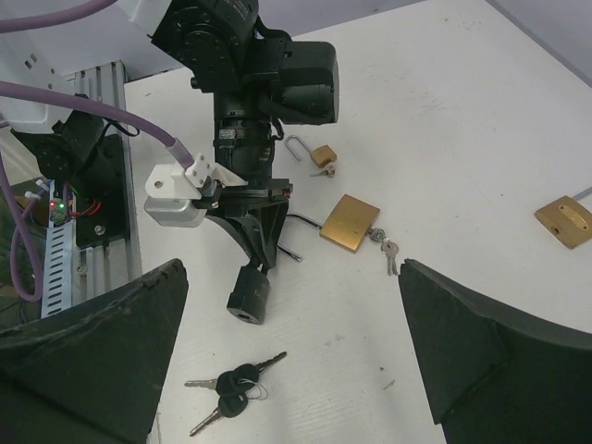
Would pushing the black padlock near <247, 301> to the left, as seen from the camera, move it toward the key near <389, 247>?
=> no
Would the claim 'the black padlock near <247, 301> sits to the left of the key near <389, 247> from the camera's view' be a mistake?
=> no
